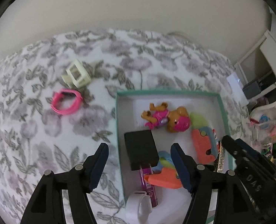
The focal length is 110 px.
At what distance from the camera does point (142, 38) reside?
0.904 feet

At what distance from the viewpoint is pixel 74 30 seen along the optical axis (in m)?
0.273

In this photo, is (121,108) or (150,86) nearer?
(121,108)

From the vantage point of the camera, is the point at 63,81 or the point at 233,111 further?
the point at 233,111

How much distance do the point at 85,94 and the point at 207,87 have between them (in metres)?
0.287

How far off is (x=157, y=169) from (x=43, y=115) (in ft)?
0.789

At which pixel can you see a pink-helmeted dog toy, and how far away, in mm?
(167,118), 179 mm

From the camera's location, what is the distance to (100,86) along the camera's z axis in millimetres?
213

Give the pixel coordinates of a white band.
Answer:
(137, 209)

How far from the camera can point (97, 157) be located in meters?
0.085

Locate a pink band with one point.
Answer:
(65,103)

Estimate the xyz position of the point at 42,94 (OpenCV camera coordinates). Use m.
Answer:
(-0.218, -0.042, 0.189)

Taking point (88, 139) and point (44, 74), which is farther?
point (44, 74)

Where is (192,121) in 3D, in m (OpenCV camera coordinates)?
(0.102, 0.017, 0.196)

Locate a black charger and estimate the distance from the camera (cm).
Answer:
[141, 149], 14.3 cm

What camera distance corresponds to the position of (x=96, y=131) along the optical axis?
0.606 feet

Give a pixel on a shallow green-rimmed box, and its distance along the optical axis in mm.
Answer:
[169,93], 205 mm

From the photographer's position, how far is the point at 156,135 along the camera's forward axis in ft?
0.633

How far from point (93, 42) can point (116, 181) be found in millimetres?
330

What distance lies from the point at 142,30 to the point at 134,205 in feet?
1.385

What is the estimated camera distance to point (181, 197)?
15.9cm

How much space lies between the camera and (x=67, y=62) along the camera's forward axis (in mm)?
222
